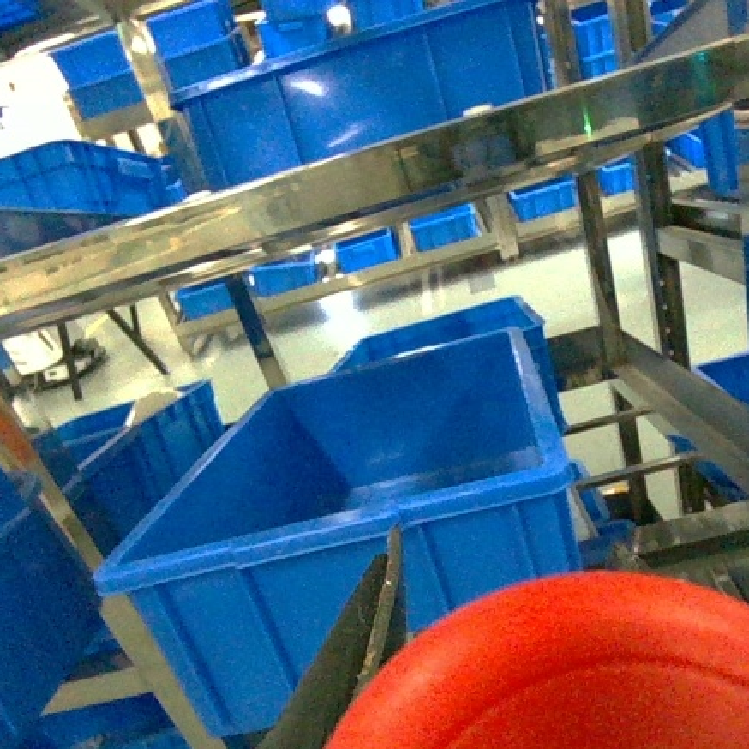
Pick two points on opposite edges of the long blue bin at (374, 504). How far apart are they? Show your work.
True size ≈ 34.1 cm
Opposite edges: (146, 622), (550, 415)
Size in the image = √((550 - 146)² + (622 - 415)²) = 454 px
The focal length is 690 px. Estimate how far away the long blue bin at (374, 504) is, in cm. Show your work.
Distance from the camera = focal length × true size / size in the image = 690 × 34.1 / 454 = 51.8 cm
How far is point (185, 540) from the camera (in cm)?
59.9
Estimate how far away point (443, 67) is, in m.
0.833
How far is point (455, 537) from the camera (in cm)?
47.1
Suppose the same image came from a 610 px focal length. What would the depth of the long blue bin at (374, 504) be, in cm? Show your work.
Distance from the camera = focal length × true size / size in the image = 610 × 34.1 / 454 = 45.8 cm
